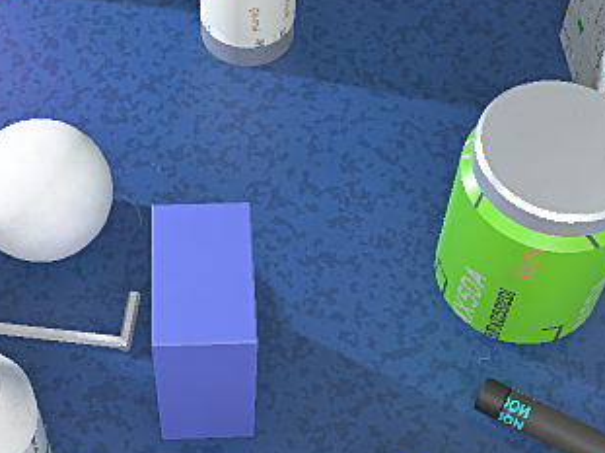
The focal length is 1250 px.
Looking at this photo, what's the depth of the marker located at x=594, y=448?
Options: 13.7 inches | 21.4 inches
21.4 inches
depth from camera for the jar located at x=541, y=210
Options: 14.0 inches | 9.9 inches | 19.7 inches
19.7 inches
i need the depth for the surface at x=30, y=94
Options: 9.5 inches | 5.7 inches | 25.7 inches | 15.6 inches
25.7 inches
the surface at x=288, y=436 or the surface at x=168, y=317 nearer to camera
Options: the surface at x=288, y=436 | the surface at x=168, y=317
the surface at x=168, y=317
